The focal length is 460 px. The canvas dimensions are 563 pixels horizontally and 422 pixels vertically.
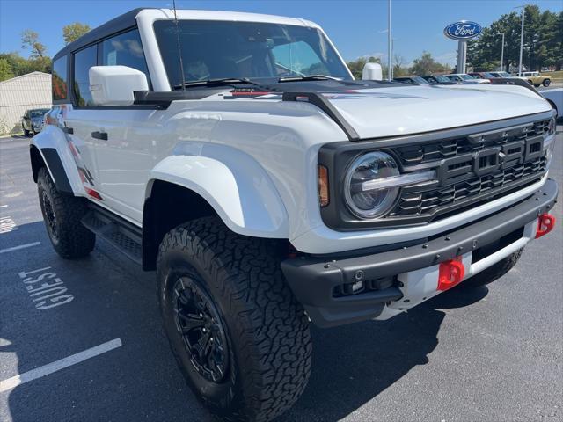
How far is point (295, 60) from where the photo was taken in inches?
137

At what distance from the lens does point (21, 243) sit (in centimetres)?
545

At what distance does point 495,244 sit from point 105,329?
2.61m

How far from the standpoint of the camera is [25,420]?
7.75 feet

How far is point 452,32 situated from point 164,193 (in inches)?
821

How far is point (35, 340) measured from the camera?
3162mm

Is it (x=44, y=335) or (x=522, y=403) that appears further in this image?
(x=44, y=335)

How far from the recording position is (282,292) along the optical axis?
1950mm

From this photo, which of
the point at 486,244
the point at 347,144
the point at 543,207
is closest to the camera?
the point at 347,144

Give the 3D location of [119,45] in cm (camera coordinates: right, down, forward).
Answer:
(-115, -117, 323)

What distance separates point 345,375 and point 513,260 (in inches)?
56.9

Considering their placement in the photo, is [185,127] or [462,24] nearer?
[185,127]

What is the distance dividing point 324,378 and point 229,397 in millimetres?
710

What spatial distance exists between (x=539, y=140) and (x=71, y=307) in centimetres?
349

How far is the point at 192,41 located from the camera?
2.89 metres

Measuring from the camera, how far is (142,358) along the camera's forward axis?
286cm

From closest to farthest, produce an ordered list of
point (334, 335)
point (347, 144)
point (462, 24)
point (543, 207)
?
point (347, 144) < point (543, 207) < point (334, 335) < point (462, 24)

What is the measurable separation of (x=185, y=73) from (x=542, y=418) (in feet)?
8.77

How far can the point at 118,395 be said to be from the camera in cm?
251

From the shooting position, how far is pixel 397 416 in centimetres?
226

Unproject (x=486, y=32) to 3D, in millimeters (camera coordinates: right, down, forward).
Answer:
(32810, -28454, 72938)

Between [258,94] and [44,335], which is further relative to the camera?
[44,335]

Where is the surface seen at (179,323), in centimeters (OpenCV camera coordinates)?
(-54, 59, 240)
